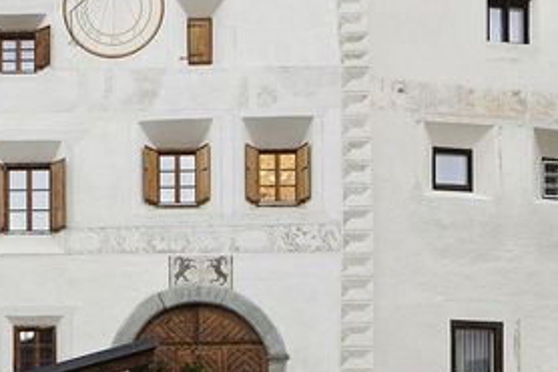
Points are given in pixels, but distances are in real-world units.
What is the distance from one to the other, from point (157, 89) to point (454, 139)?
16.5 feet

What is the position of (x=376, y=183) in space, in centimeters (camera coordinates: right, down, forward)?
(155, -3, 2139)

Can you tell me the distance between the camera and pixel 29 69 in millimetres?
21386

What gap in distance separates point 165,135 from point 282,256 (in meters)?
2.69

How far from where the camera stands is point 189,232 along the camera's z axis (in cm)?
2093

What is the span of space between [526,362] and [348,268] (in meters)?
3.48

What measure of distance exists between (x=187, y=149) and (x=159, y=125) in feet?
2.19

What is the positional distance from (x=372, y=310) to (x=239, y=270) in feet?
7.09

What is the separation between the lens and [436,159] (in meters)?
22.2

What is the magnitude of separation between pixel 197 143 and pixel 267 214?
1.66 metres

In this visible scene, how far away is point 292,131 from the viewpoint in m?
21.2

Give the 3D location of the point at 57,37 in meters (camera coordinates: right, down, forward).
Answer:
(-3.55, -2.38, 21.15)

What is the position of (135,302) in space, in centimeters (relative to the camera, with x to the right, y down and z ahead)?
(-225, 183, 2087)

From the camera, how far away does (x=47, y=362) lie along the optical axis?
20957mm

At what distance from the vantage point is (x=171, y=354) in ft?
68.8

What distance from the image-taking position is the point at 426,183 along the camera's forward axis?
21.7 m

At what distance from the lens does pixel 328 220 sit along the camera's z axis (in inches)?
823

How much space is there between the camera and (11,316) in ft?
68.3
